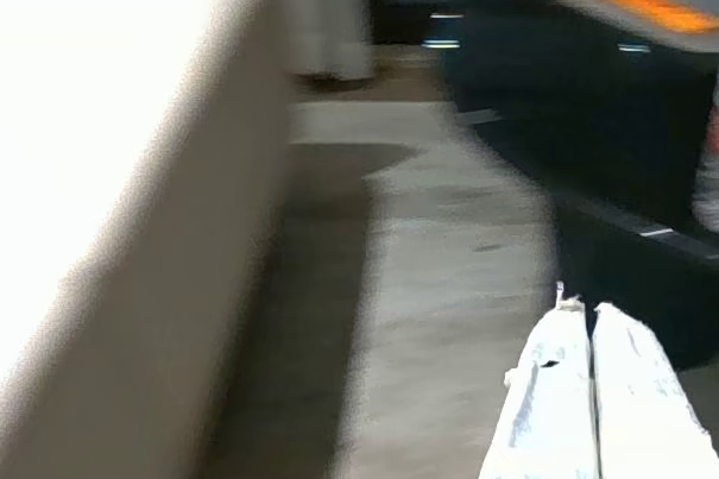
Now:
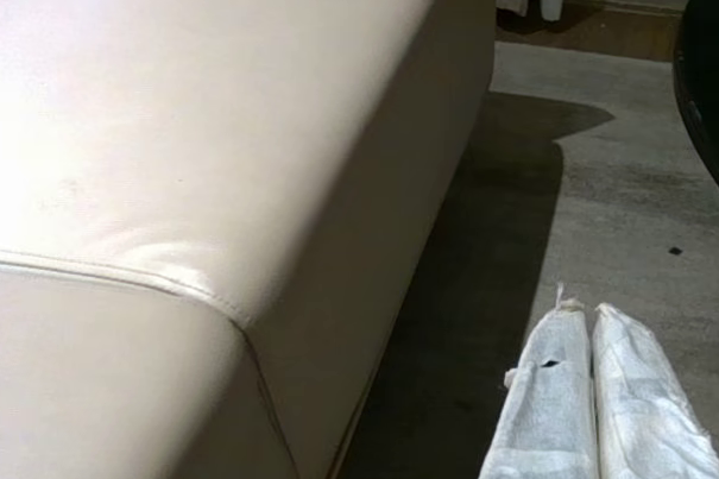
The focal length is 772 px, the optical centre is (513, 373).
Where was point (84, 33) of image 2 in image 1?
out of view
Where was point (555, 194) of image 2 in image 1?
[374, 218]
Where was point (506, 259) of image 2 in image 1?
[337, 276]
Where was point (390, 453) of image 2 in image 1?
[251, 446]
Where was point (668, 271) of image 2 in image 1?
[482, 265]
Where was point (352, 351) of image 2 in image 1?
[196, 332]
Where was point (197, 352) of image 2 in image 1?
[54, 296]
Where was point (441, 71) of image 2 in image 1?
[245, 105]
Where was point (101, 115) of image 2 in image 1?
out of view
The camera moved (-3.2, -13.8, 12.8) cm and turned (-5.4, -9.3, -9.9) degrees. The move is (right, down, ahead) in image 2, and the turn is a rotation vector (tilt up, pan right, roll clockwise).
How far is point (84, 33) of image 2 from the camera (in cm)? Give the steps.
Match in image 1: out of view, so can't triangulate
Depth by eye ≈ 64.0 cm
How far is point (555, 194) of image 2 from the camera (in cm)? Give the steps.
Match in image 1: (374, 218)
Lens distortion: small
Without the rotation = (374, 218) rotated by (5.4, 9.3, 9.9) degrees = (534, 132)
Disparity in y = 132 - 194 = -62 px
Pixels from centre = 132 - 373 = -241 px
Depth = (focal length * move down - pixels from centre * move ahead) / disparity = (772 * (-13.8) - (-241) * 12.8) / (-62) = (-10653.6 - (-3084.8)) / (-62) = -7568.8 / (-62) = 122.1 cm
